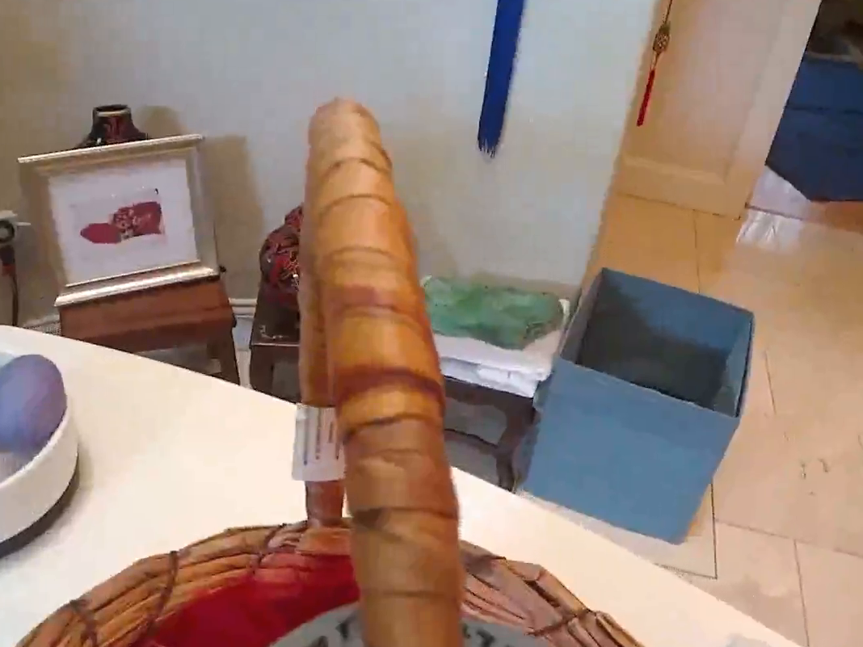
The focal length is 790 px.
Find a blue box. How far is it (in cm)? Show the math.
Pixel: (643, 394)
Opposite edges: (552, 371), (731, 436)
Span in the image = √((731 - 552)² + (436 - 371)²) = 190 px
Actual span ≈ 32.2 cm
Depth = focal length · actual span / span in the image = 790 · 32.2 / 190 = 133.9 cm
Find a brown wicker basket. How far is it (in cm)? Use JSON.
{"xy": [370, 367], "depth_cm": 10.9}
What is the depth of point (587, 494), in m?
1.48
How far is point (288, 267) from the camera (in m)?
1.37
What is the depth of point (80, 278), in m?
1.38
